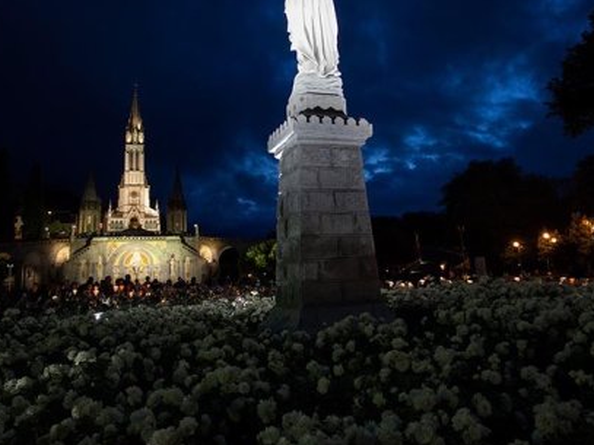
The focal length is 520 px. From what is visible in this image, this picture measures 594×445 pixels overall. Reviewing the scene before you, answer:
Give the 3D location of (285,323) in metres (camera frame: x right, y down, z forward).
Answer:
(-0.19, 1.56, 8.17)

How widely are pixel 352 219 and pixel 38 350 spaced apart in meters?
5.10

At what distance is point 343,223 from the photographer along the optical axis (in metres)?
8.73

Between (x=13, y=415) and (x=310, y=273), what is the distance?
16.5 ft

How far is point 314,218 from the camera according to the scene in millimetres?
8564

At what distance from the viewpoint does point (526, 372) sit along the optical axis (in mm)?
4563

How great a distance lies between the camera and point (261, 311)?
1034 centimetres

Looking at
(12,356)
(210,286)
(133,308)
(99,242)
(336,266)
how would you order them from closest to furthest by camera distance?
1. (12,356)
2. (336,266)
3. (133,308)
4. (210,286)
5. (99,242)

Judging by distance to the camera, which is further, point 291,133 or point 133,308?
point 133,308

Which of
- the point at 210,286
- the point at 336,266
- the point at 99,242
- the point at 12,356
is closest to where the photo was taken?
the point at 12,356

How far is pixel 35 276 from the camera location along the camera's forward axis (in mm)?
70215

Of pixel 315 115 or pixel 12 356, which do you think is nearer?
pixel 12 356

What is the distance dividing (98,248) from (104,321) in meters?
70.4

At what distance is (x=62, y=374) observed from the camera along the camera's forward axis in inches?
190

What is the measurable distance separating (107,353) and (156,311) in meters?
4.92

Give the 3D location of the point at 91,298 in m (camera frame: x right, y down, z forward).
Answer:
(-6.42, 2.37, 15.85)

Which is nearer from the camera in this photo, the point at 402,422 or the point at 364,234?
the point at 402,422

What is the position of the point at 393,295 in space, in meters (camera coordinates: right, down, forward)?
(1.98, 1.51, 11.11)

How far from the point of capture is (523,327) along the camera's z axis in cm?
602

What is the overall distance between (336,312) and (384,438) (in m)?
5.07

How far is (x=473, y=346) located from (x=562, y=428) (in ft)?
6.35

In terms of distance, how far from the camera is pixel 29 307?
1273cm

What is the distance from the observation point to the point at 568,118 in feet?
76.1
